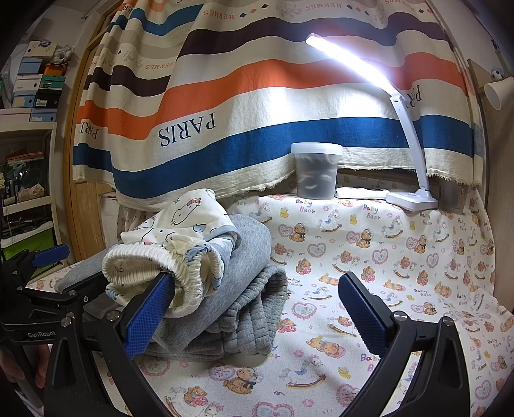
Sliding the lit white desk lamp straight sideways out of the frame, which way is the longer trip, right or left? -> left
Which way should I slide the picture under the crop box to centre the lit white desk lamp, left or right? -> left
